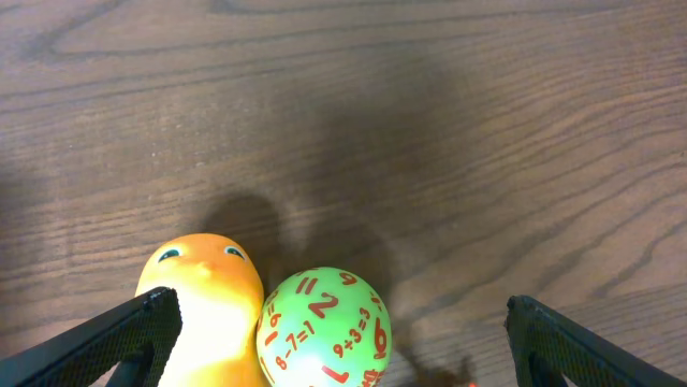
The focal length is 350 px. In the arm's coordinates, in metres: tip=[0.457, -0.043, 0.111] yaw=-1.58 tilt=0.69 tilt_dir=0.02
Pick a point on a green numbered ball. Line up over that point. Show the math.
Green numbered ball: pixel (323, 323)
Going straight down, the gripper lands at: (343, 307)
Gap right in the image ~ -0.008 m
Gap up in the image ~ -0.006 m
Image right, in the arm's axes = (cos(yaw), sin(yaw)) = (cos(-1.58), sin(-1.58)) = (-0.009, -1.000)
Image up, in the arm's axes = (-sin(yaw), cos(yaw)) = (1.000, -0.009)
Move = gap right * image right + gap up * image up = -0.008 * (-0.009, -1.000) + (-0.006) * (1.000, -0.009) = (-0.006, 0.008) m
Goal = tip + move = (0.457, -0.043) + (-0.006, 0.008) = (0.451, -0.035) m
Length of the move = sqrt((-0.006)**2 + 0.008**2) = 0.010 m
Lined up before moving (within 0.02 m)? 0.010 < 0.02, so yes
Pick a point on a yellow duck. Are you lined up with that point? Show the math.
Yellow duck: pixel (201, 264)
Going straight down, the gripper lands at: (343, 307)
Gap right in the image ~ -0.064 m
Gap up in the image ~ 0.017 m
Image right, in the arm's axes = (cos(yaw), sin(yaw)) = (cos(-1.58), sin(-1.58)) = (-0.009, -1.000)
Image up, in the arm's axes = (-sin(yaw), cos(yaw)) = (1.000, -0.009)
Move = gap right * image right + gap up * image up = -0.064 * (-0.009, -1.000) + 0.017 * (1.000, -0.009) = (0.018, 0.064) m
Goal = tip + move = (0.457, -0.043) + (0.018, 0.064) = (0.475, 0.021) m
Length of the move = sqrt(0.018**2 + 0.064**2) = 0.066 m
Lined up (within 0.02 m)? 0.066 >= 0.02, so no
